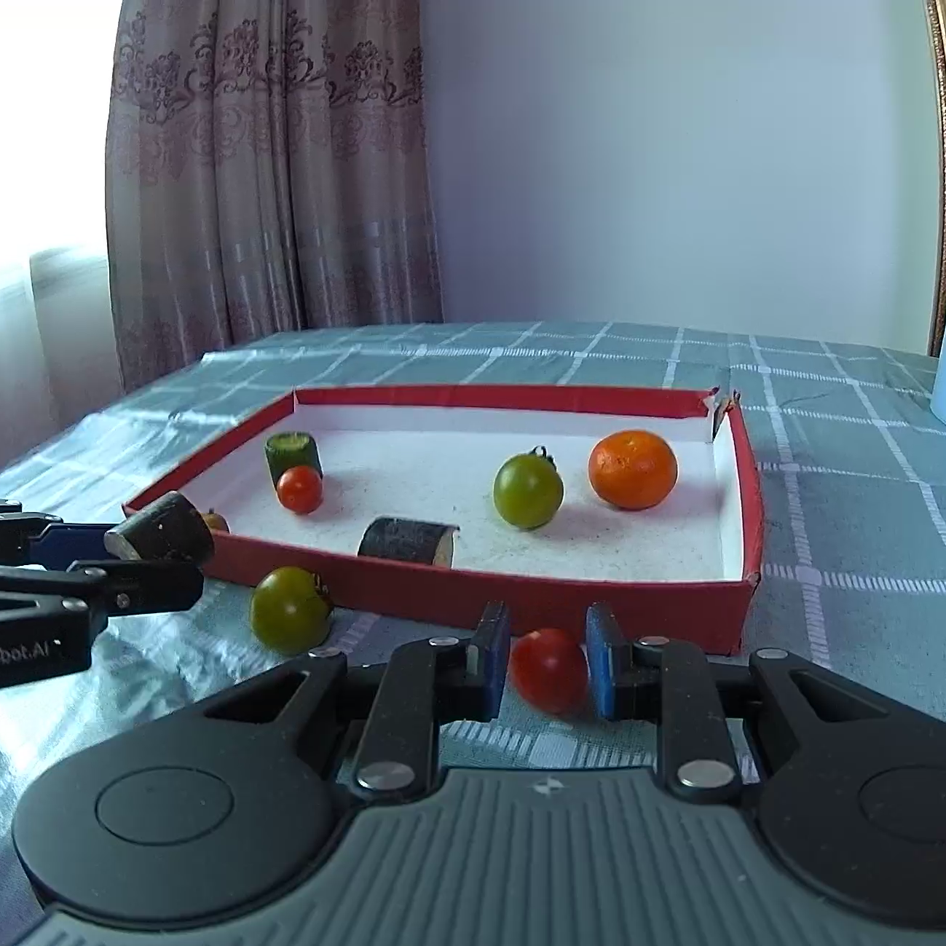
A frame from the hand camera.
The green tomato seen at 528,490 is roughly 3.5 cm across.
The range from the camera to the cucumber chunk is 29.9 cm.
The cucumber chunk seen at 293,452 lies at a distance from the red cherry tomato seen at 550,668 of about 22.4 cm.
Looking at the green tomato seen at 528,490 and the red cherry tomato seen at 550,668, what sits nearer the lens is the red cherry tomato.
